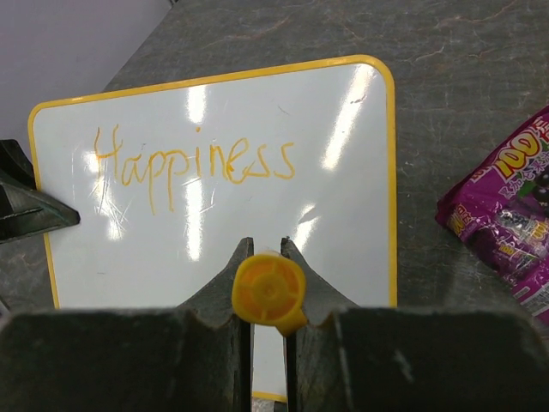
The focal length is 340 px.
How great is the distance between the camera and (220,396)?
62mm

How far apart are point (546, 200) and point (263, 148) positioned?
0.222 metres

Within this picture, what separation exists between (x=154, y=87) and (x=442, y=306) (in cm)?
32.1

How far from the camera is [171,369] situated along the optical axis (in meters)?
0.035

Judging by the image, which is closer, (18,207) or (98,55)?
(18,207)

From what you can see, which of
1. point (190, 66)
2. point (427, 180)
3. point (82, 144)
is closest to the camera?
point (82, 144)

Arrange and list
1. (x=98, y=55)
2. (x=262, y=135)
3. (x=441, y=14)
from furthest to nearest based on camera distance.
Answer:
(x=98, y=55) > (x=441, y=14) > (x=262, y=135)

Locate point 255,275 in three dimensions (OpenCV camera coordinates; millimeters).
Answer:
(-4, 17, 81)

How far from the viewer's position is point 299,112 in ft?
0.828

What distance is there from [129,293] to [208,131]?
6.99 inches

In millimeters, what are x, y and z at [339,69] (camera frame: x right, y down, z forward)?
(48, -98, 240)

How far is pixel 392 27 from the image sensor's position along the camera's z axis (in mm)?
487

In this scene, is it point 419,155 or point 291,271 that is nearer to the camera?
point 291,271

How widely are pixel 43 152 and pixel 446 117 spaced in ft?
1.450

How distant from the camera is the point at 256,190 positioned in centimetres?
27.1

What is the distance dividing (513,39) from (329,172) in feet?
1.138

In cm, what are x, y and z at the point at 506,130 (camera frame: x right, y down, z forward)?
(25.0, -8.1, 35.6)

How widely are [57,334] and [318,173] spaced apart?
0.755ft

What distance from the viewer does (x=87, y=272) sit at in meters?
0.341

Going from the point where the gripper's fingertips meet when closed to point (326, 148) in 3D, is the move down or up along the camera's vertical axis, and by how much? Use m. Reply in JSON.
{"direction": "up", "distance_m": 0.062}

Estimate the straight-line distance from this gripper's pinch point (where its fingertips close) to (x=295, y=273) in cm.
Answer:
6.6

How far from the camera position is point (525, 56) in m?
0.390

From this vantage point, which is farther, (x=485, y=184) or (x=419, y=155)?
(x=419, y=155)

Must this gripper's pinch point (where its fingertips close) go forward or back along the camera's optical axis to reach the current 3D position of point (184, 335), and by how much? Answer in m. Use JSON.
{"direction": "back", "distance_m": 0.110}

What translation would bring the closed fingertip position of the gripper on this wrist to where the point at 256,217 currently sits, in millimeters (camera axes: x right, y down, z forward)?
(-12, -9, 124)

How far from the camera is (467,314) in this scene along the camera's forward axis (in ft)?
0.115

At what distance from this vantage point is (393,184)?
0.237 m
